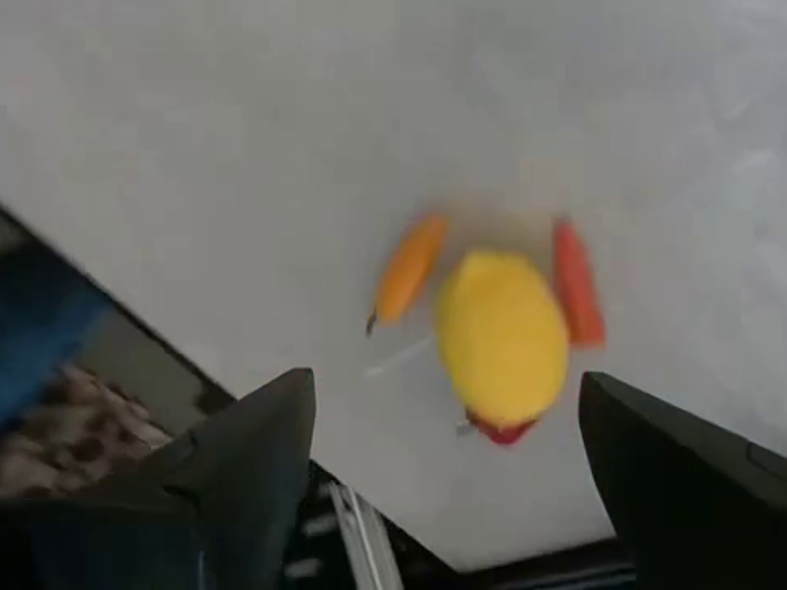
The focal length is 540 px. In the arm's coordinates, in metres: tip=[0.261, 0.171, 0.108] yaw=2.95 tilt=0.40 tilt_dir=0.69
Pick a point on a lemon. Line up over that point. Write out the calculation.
Lemon: at (500, 320)
Where the gripper would land: (506, 170)
Gap right in the picture ≈ 0.007 m
Gap up in the picture ≈ -0.037 m
Picture right, in the arm's axes = (cos(yaw), sin(yaw)) = (cos(2.95), sin(2.95)) = (-0.982, 0.190)
Picture up, in the arm's axes = (-sin(yaw), cos(yaw)) = (-0.190, -0.982)
Move = gap right * picture right + gap up * picture up = 0.007 * (-0.982, 0.190) + (-0.037) * (-0.190, -0.982) = (0.000, 0.038) m
Goal = tip + move = (0.261, 0.171) + (0.000, 0.038) = (0.261, 0.209) m
Distance to move = sqrt(0.000^2 + 0.038^2) = 0.038 m
Lined up to begin with (within 0.02 m)? 0.038 >= 0.02, so no
